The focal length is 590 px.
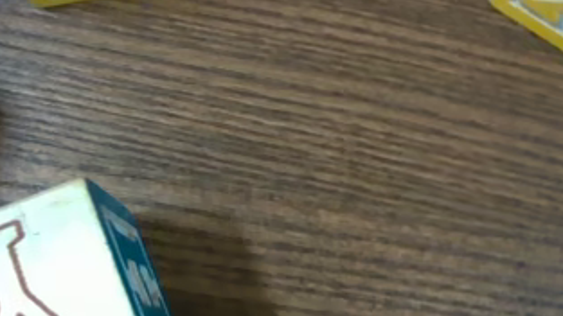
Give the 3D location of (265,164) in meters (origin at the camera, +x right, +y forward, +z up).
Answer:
(-0.003, 0.110, -0.001)

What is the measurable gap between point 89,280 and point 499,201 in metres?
0.075

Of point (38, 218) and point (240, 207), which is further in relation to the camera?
point (240, 207)

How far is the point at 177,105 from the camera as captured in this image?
11.2 cm

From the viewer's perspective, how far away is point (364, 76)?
115mm

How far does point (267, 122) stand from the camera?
4.40 inches

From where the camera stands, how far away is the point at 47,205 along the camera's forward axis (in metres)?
0.076

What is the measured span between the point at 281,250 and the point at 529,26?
0.065m

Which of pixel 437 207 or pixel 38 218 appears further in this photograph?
pixel 437 207

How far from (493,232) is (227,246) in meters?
0.050

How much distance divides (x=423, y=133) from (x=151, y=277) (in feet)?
0.187

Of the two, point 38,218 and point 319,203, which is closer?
point 38,218

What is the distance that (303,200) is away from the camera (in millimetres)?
108

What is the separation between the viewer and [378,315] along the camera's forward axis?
0.104m

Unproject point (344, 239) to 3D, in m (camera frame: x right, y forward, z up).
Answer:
(0.012, 0.107, -0.015)

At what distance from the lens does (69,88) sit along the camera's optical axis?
0.112 meters

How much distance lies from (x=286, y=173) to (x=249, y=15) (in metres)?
0.032

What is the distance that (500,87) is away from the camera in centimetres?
11.5

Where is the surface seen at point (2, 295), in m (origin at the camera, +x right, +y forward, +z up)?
(-0.036, 0.073, -0.018)

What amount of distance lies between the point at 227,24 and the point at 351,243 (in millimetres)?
49

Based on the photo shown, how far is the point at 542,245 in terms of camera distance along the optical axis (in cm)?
10.8
